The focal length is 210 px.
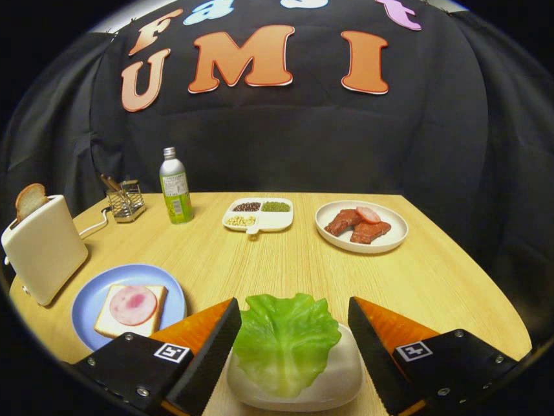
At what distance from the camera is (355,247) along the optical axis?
0.349 m

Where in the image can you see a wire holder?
(125, 200)

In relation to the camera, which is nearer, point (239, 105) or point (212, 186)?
point (239, 105)

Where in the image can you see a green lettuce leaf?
(285, 338)

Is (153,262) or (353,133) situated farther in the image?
(353,133)

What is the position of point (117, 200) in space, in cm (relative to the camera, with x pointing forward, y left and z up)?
(49.4, 47.4, 3.1)

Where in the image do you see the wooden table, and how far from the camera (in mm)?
[277, 260], 355 mm

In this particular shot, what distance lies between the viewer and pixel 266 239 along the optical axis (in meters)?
0.421

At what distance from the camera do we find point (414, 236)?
39.6 cm

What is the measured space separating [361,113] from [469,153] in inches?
18.91

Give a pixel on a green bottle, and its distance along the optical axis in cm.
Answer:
(176, 186), 44.7 cm

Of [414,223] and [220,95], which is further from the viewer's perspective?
[220,95]

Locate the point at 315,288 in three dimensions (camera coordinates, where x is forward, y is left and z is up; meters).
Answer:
(0.286, -0.055, -0.135)

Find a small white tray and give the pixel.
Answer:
[339, 383]

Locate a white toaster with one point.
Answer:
[46, 247]

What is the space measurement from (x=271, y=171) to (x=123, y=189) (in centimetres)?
48.2

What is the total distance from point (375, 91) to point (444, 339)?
73.8 cm

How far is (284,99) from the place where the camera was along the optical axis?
601 mm

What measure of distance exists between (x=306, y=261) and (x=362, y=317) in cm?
24.8

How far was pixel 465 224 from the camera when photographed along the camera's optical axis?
25.66 inches

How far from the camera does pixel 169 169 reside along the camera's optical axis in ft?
1.413

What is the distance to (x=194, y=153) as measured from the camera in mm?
738

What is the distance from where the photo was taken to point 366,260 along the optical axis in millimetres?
339
